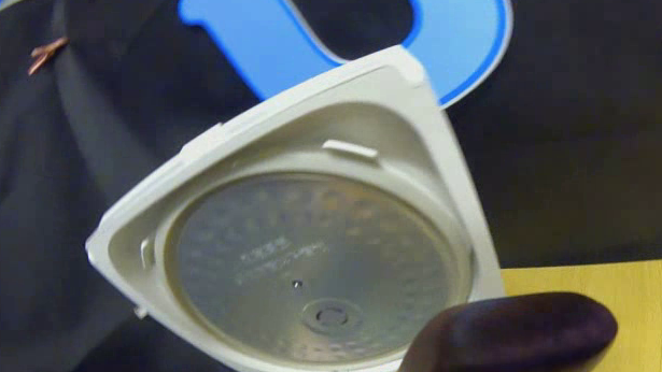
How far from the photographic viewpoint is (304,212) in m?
0.16

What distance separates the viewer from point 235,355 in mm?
225

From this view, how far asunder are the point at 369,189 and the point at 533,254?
0.34 metres

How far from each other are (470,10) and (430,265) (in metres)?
0.21

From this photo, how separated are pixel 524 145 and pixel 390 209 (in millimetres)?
199

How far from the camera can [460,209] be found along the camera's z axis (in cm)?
14.6

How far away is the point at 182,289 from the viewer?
0.20 meters

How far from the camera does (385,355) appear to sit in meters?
0.22

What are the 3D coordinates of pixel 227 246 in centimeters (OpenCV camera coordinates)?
(-5.7, 3.5, 17.9)

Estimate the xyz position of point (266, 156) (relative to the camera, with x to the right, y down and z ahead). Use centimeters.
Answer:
(-2.8, -1.5, 14.8)

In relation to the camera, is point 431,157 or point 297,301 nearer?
point 431,157

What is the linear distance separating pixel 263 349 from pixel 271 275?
0.09 m

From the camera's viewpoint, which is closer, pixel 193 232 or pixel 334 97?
pixel 334 97

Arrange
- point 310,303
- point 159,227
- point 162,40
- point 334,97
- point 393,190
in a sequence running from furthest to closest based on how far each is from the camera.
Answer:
point 162,40
point 310,303
point 159,227
point 393,190
point 334,97

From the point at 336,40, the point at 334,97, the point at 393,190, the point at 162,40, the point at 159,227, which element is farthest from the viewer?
the point at 162,40

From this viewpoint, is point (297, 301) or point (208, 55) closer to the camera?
point (297, 301)

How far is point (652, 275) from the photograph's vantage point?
30.9 centimetres

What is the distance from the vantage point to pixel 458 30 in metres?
0.23

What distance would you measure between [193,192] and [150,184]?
0.02 metres

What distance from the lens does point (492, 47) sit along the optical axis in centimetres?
22.6

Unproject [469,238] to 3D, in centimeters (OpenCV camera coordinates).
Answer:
(6.8, 2.9, 15.7)

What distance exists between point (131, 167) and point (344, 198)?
500 millimetres

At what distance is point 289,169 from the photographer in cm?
15.0
